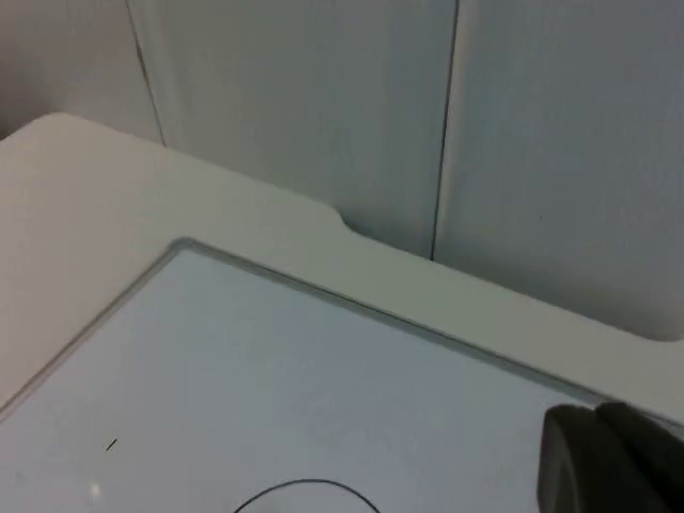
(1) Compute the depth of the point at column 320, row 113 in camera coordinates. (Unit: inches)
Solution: 27.7 inches
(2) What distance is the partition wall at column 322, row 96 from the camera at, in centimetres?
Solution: 68.7 centimetres
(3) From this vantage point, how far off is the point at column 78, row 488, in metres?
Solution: 0.541 metres
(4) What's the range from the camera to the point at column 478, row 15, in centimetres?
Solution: 54.0 centimetres
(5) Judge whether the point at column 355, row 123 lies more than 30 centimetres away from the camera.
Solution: Yes
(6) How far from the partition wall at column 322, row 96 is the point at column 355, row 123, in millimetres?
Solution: 44 millimetres
